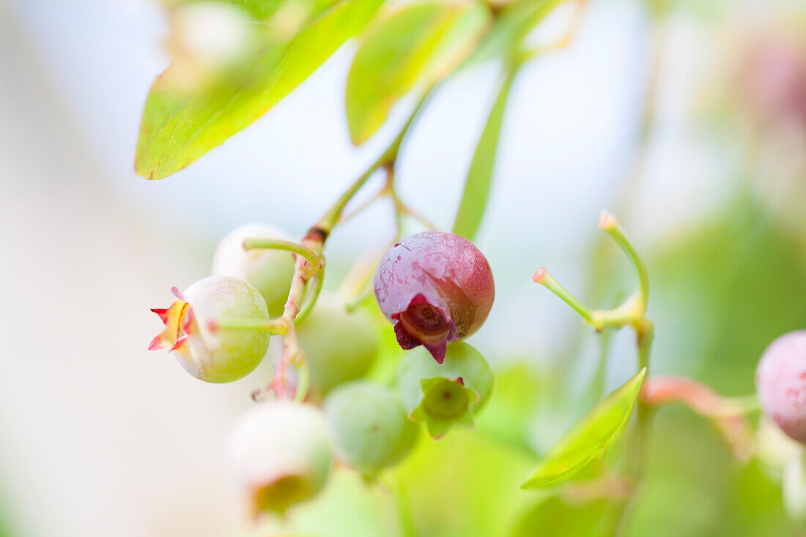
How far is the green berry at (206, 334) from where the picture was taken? 10.8 cm
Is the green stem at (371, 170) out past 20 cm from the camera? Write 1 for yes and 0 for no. 0
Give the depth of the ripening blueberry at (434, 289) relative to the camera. 11.0 cm
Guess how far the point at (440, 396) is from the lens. 11.9 cm
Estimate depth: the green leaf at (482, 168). 13.6 cm
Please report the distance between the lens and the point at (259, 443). 11.4 cm
